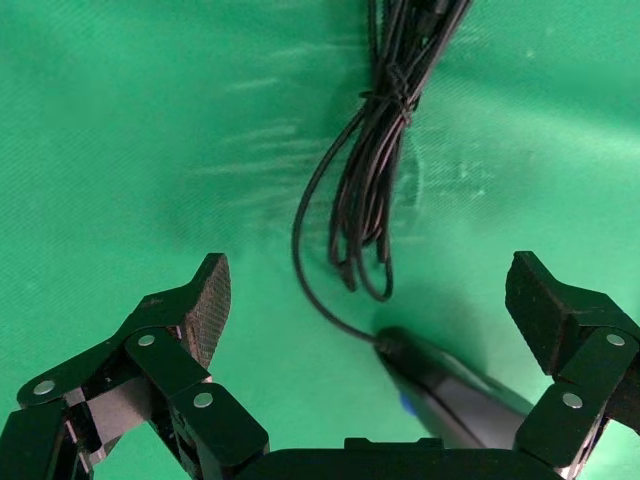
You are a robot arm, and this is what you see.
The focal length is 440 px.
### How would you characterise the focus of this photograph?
Slightly soft and blurry

### Need depth of the mouse seen at [450, 384] from the camera. Measure in inches. Answer in JSON.
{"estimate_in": 5.7}

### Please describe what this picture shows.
A dark device with a bundled black cable lies on a green fabric surface, with the two black jaws of a gripper visible at the lower edge of the view.

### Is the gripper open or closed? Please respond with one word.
Open

### How far is pixel [236, 211] from where the picture was taken, in inches? Answer in JSON.
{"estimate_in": 6.2}

